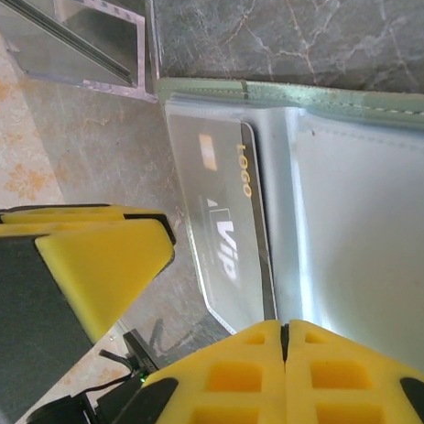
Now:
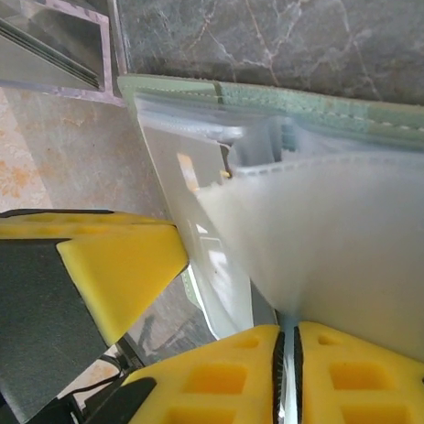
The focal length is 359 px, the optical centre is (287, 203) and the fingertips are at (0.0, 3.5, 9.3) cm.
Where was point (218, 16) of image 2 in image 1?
[256, 11]
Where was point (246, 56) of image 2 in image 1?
[283, 47]
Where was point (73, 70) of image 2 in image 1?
[108, 65]
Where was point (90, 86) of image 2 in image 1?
[123, 82]
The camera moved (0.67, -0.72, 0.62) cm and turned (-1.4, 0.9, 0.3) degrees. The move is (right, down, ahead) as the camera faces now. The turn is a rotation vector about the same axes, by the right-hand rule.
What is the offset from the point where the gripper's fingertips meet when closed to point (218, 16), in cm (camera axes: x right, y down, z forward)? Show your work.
Match in image 1: (256, 11)
Lens distortion: small
With the camera's turn undone = (256, 11) rotated by (1.4, -0.9, -0.3) degrees = (249, -1)
Parallax in x = 249 - 218 = 31 px
Pixels from centre = 249 - 287 = -38 px
Depth = (focal length * move right - pixels from centre * move ahead) / parallax = (359 * 0.67 - (-38) * 0.62) / 31 = (240.53 - (-23.56)) / 31 = 264.09 / 31 = 8.5 cm
Right of the camera = (x - centre x) * depth / focal length = (218 - 287) * 8.5 / 359 = -1.6 cm
Down from the camera = (y - centre y) * depth / focal length = (16 - 203) * 8.5 / 359 = -4.4 cm
Offset = (right, down, depth) - fingertips = (-1.6, -4.4, 8.5) - (0.0, 3.5, 9.3) = (-1.6, -7.9, -0.8) cm
Between the fingers? no
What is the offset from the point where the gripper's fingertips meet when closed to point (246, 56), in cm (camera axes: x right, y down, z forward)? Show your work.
Match in image 1: (283, 47)
Lens distortion: small
With the camera's turn undone = (283, 47) rotated by (1.4, -0.9, -0.3) degrees = (276, 36)
Parallax in x = 276 - 246 = 30 px
Pixels from centre = 276 - 287 = -11 px
Depth = (focal length * move right - pixels from centre * move ahead) / parallax = (359 * 0.67 - (-11) * 0.62) / 30 = (240.53 - (-6.82)) / 30 = 247.35 / 30 = 8.2 cm
Right of the camera = (x - centre x) * depth / focal length = (246 - 287) * 8.2 / 359 = -0.9 cm
Down from the camera = (y - centre y) * depth / focal length = (56 - 203) * 8.2 / 359 = -3.4 cm
Offset = (right, down, depth) - fingertips = (-0.9, -3.4, 8.2) - (0.0, 3.5, 9.3) = (-0.9, -6.9, -1.1) cm
Between the fingers? no
